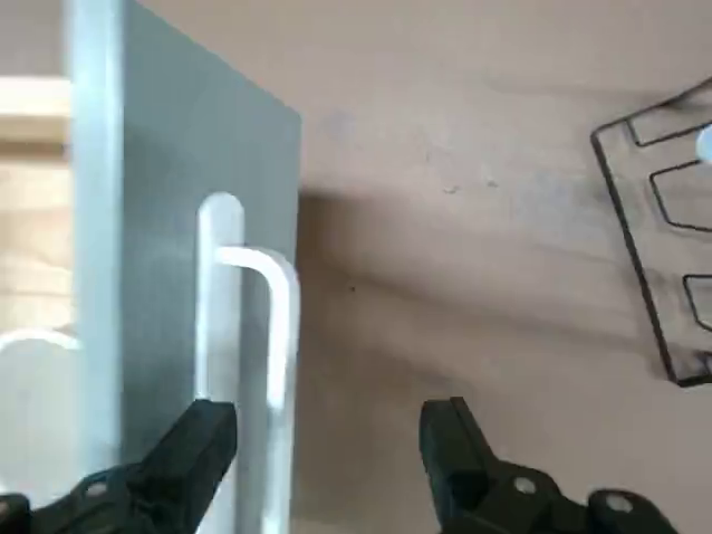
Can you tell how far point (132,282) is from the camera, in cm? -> 13.1
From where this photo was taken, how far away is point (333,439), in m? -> 0.447
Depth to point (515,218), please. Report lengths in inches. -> 15.0
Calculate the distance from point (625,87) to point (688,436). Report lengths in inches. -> 11.8
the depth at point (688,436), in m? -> 0.364
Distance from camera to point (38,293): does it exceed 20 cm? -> yep
